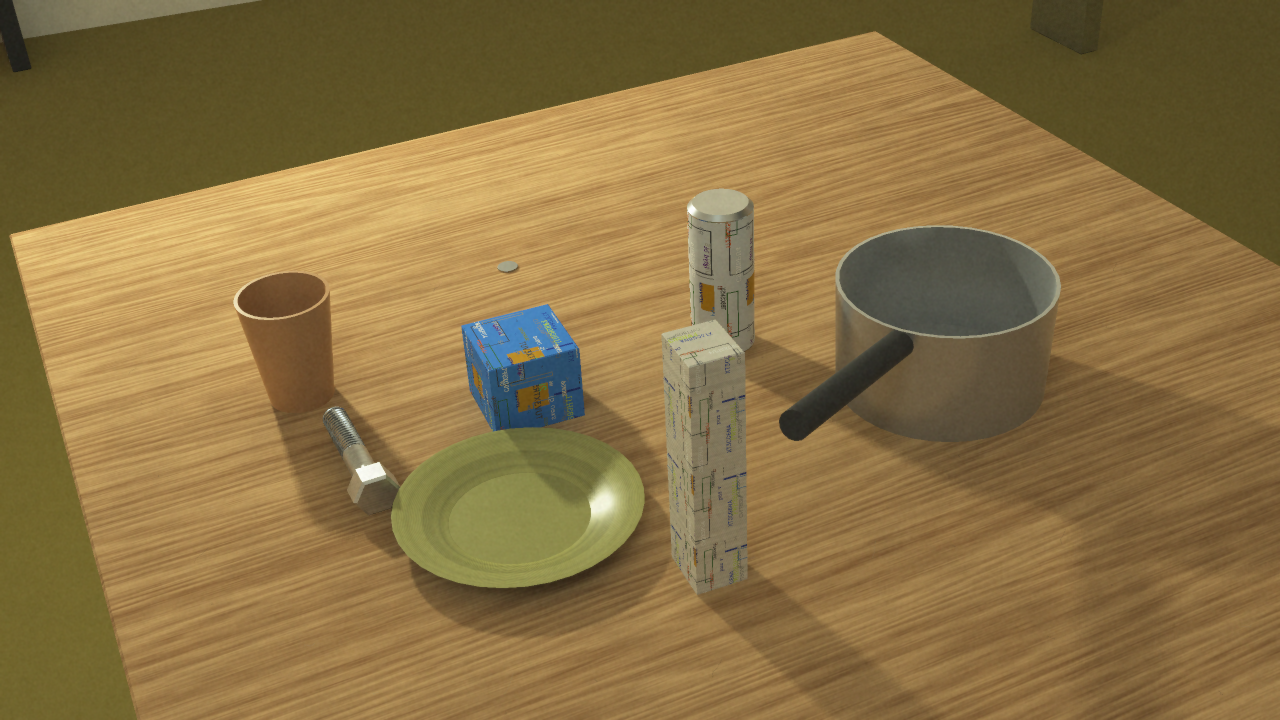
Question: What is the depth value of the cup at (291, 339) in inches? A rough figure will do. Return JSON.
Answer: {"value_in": 46}

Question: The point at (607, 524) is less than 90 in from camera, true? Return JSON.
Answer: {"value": true}

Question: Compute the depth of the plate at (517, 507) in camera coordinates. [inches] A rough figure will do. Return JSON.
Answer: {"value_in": 44}

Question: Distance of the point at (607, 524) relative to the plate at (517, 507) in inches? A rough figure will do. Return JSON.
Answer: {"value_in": 3}

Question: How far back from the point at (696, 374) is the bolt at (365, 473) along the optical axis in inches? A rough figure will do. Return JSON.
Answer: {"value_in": 7}

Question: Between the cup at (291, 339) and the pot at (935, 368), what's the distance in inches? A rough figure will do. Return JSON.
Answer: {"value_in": 19}

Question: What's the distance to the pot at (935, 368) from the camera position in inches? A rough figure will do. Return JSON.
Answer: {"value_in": 44}

